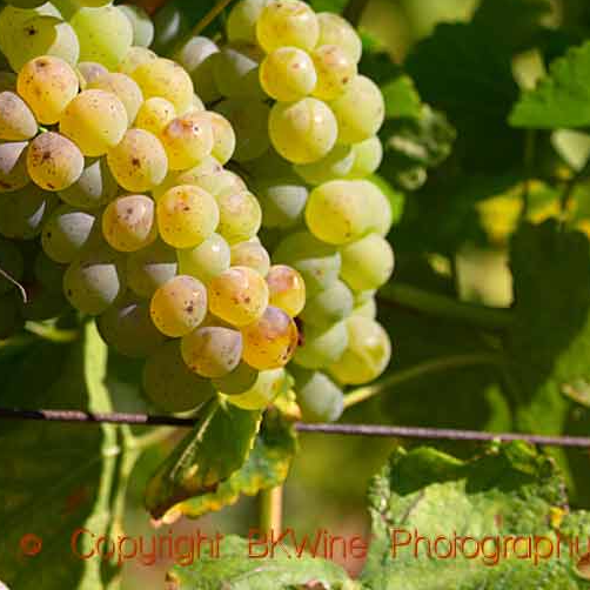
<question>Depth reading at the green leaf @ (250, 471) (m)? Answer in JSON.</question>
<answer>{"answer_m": 0.567}</answer>
